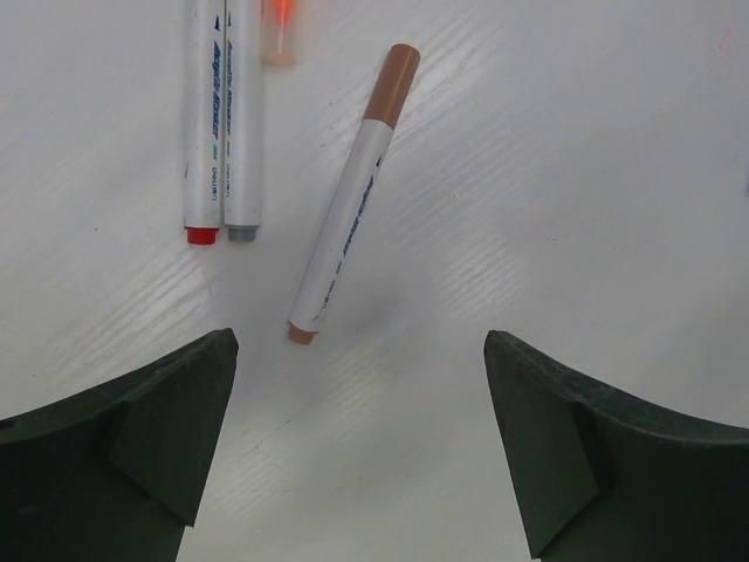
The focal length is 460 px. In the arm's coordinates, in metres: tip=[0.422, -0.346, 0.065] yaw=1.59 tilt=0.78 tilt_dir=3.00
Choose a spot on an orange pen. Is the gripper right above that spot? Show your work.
Orange pen: pixel (274, 43)
Going straight down, the gripper lands at: (347, 312)
Gap right in the image ≈ -0.027 m
Gap up in the image ≈ 0.103 m
Image right, in the arm's axes = (cos(yaw), sin(yaw)) = (cos(1.59), sin(1.59)) = (-0.019, 1.000)
Image up, in the arm's axes = (-sin(yaw), cos(yaw)) = (-1.000, -0.019)
Move = gap right × image right + gap up × image up = -0.027 × (-0.019, 1.000) + 0.103 × (-1.000, -0.019) = (-0.102, -0.029) m
New position = tip + move = (0.422, -0.346) + (-0.102, -0.029) = (0.320, -0.375) m
Distance to move = √((-0.102)² + (-0.029)²) = 0.106 m
Lined up (within 0.02 m)? 0.106 ≥ 0.02, so no
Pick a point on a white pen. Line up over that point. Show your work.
White pen: pixel (399, 70)
Going straight down, the gripper lands at: (347, 312)
Gap right in the image ≈ 0.020 m
Gap up in the image ≈ 0.096 m
Image right, in the arm's axes = (cos(yaw), sin(yaw)) = (cos(1.59), sin(1.59)) = (-0.019, 1.000)
Image up, in the arm's axes = (-sin(yaw), cos(yaw)) = (-1.000, -0.019)
Move = gap right × image right + gap up × image up = 0.020 × (-0.019, 1.000) + 0.096 × (-1.000, -0.019) = (-0.096, 0.018) m
New position = tip + move = (0.422, -0.346) + (-0.096, 0.018) = (0.326, -0.328) m
Distance to move = √((-0.096)² + 0.018²) = 0.098 m
Lined up before the move (within 0.02 m)? 0.098 ≥ 0.02, so no
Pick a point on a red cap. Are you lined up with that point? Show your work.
Red cap: pixel (201, 237)
Going straight down, the gripper lands at: (347, 312)
Gap right in the image ≈ -0.055 m
Gap up in the image ≈ 0.033 m
Image right, in the arm's axes = (cos(yaw), sin(yaw)) = (cos(1.59), sin(1.59)) = (-0.019, 1.000)
Image up, in the arm's axes = (-sin(yaw), cos(yaw)) = (-1.000, -0.019)
Move = gap right × image right + gap up × image up = -0.055 × (-0.019, 1.000) + 0.033 × (-1.000, -0.019) = (-0.032, -0.056) m
New position = tip + move = (0.422, -0.346) + (-0.032, -0.056) = (0.390, -0.402) m
Distance to move = √((-0.032)² + (-0.056)²) = 0.064 m
Lined up (within 0.02 m)? 0.064 ≥ 0.02, so no
